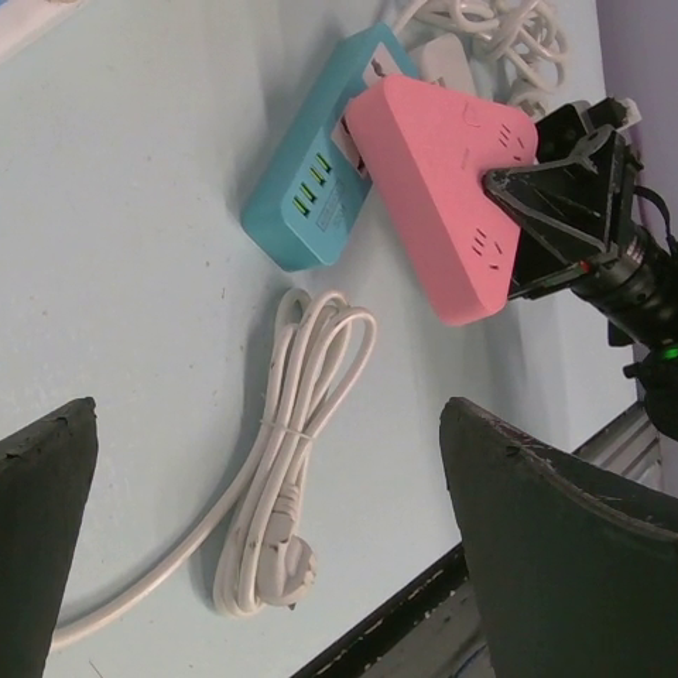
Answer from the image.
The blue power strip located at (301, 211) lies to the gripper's right.
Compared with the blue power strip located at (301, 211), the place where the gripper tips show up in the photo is lower.
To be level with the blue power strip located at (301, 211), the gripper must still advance 6.8 inches.
